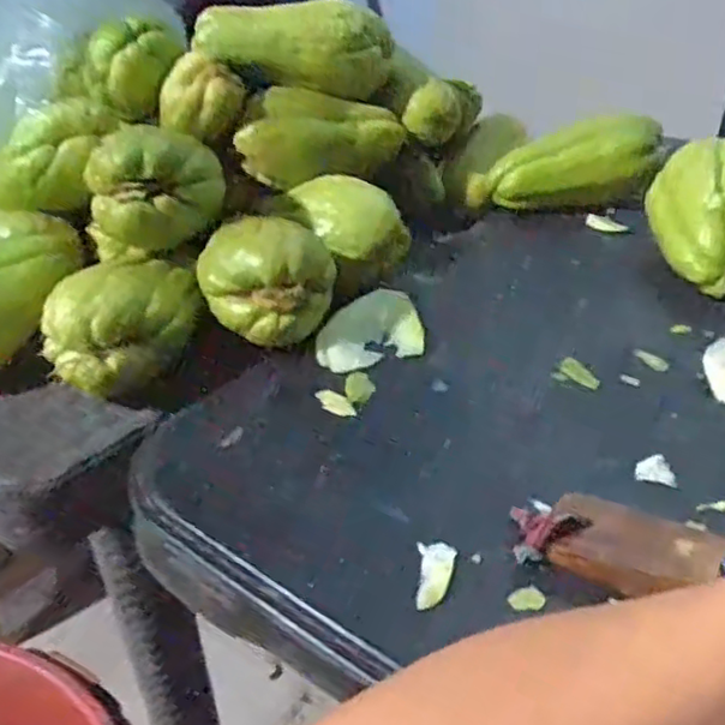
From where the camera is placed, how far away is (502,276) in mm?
619

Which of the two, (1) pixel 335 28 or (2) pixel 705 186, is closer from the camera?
(2) pixel 705 186

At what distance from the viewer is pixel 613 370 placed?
1.687ft

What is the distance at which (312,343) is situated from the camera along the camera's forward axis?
0.538 metres

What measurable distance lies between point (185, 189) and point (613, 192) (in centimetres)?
38.7

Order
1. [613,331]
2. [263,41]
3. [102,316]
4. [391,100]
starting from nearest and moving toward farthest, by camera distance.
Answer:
[102,316] < [613,331] < [263,41] < [391,100]

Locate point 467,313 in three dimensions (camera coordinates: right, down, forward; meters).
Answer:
(0.076, -0.035, 0.562)

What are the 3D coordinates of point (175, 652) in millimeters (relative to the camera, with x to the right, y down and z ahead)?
(-187, 291, 777)

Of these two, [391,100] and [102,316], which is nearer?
[102,316]

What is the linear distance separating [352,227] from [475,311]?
124 mm

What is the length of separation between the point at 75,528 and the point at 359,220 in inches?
13.09

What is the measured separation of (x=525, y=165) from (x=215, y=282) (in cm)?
32.8

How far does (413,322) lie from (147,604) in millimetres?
390

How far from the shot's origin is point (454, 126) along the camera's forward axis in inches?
27.64

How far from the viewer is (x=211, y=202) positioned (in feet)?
1.908

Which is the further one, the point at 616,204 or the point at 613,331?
the point at 616,204

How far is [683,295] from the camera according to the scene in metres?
0.584

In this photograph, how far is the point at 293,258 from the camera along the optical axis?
49.7 cm

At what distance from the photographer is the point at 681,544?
1.177 ft

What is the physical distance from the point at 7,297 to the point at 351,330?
23.7 centimetres

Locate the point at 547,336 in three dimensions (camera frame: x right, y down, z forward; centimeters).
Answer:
(13.0, -1.8, 54.3)

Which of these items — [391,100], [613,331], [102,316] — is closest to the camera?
[102,316]

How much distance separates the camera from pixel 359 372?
20.04 inches
